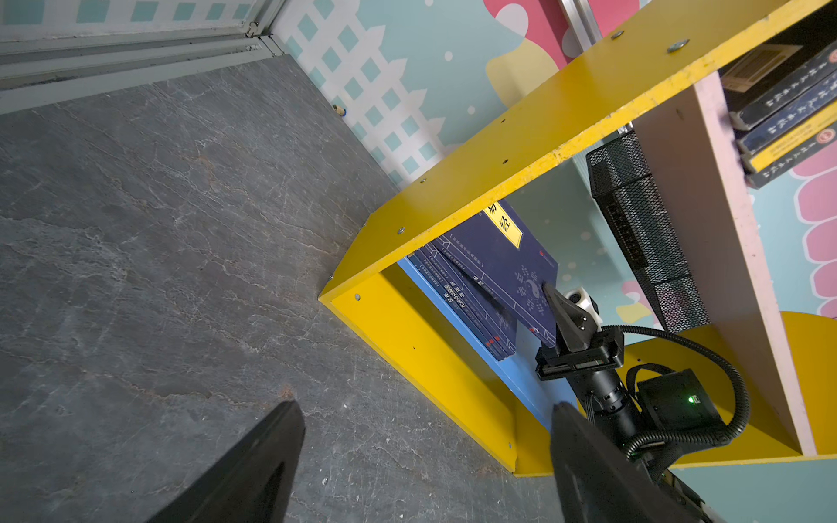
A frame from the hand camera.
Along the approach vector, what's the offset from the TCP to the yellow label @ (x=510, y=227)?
Around 30.3 centimetres.
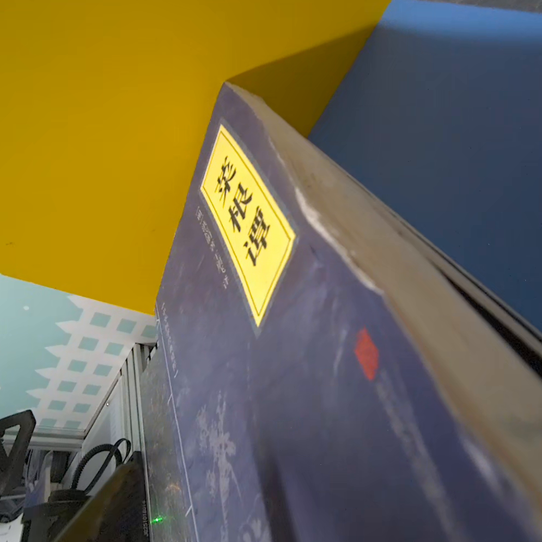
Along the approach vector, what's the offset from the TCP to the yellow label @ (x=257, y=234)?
Around 4.7 centimetres.
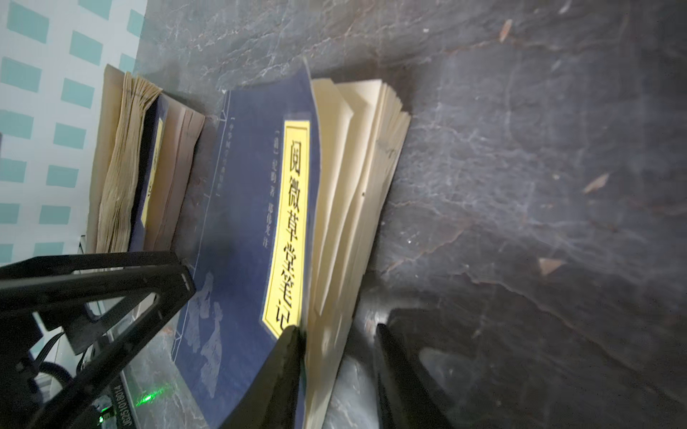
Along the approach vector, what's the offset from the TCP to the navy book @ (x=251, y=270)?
Around 3.6 centimetres.
